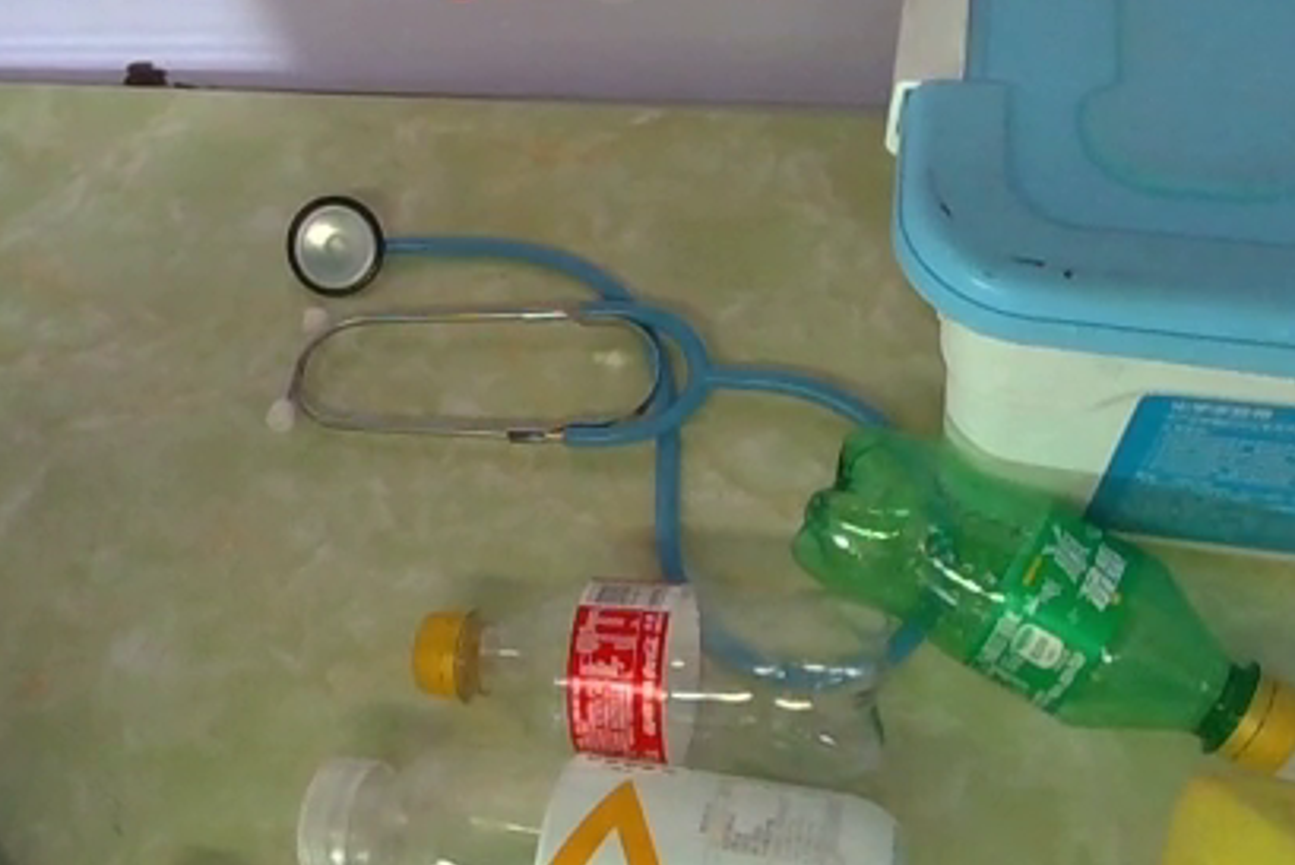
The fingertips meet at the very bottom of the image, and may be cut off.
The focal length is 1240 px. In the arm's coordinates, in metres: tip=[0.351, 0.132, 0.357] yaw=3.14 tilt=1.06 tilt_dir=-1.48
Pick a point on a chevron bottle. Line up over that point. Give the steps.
Chevron bottle: at (625, 857)
Where the gripper would land: below the picture
Error right in the picture ≈ -0.028 m
Error up in the picture ≈ 0.067 m
Picture right, in the arm's axes = (cos(yaw), sin(yaw)) = (cos(3.14), sin(3.14)) = (-1.000, 0.002)
Picture up, in the arm's axes = (-sin(yaw), cos(yaw)) = (-0.002, -1.000)
Move = error right × picture right + error up × picture up = -0.028 × (-1.000, 0.002) + 0.067 × (-0.002, -1.000) = (0.028, -0.067) m
Target = tip + move = (0.351, 0.132) + (0.028, -0.067) = (0.379, 0.065) m
Distance to move = √(0.028² + (-0.067)²) = 0.073 m
Lined up before moving (within 0.02 m)? 0.073 ≥ 0.02, so no
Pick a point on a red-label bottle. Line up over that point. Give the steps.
Red-label bottle: at (625, 679)
Where the gripper would land: below the picture
Error right in the picture ≈ -0.026 m
Error up in the picture ≈ 0.122 m
Picture right, in the arm's axes = (cos(yaw), sin(yaw)) = (cos(3.14), sin(3.14)) = (-1.000, 0.002)
Picture up, in the arm's axes = (-sin(yaw), cos(yaw)) = (-0.002, -1.000)
Move = error right × picture right + error up × picture up = -0.026 × (-1.000, 0.002) + 0.122 × (-0.002, -1.000) = (0.026, -0.122) m
Target = tip + move = (0.351, 0.132) + (0.026, -0.122) = (0.377, 0.010) m
Distance to move = √(0.026² + (-0.122)²) = 0.125 m
Lined up before moving (within 0.02 m)? 0.125 ≥ 0.02, so no
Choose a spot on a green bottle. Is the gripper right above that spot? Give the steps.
Green bottle: at (1036, 603)
Where the gripper would land: below the picture
Error right in the picture ≈ 0.103 m
Error up in the picture ≈ 0.135 m
Picture right, in the arm's axes = (cos(yaw), sin(yaw)) = (cos(3.14), sin(3.14)) = (-1.000, 0.002)
Picture up, in the arm's axes = (-sin(yaw), cos(yaw)) = (-0.002, -1.000)
Move = error right × picture right + error up × picture up = 0.103 × (-1.000, 0.002) + 0.135 × (-0.002, -1.000) = (-0.103, -0.135) m
Target = tip + move = (0.351, 0.132) + (-0.103, -0.135) = (0.248, -0.003) m
Distance to move = √((-0.103)² + (-0.135)²) = 0.170 m
Lined up (within 0.02 m)? 0.170 ≥ 0.02, so no
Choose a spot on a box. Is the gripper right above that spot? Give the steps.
Box: at (1226, 144)
Where the gripper would land: below the picture
Error right in the picture ≈ 0.151 m
Error up in the picture ≈ 0.203 m
Picture right, in the arm's axes = (cos(yaw), sin(yaw)) = (cos(3.14), sin(3.14)) = (-1.000, 0.002)
Picture up, in the arm's axes = (-sin(yaw), cos(yaw)) = (-0.002, -1.000)
Move = error right × picture right + error up × picture up = 0.151 × (-1.000, 0.002) + 0.203 × (-0.002, -1.000) = (-0.151, -0.203) m
Target = tip + move = (0.351, 0.132) + (-0.151, -0.203) = (0.200, -0.071) m
Distance to move = √((-0.151)² + (-0.203)²) = 0.253 m
Lined up (within 0.02 m)? 0.253 ≥ 0.02, so no
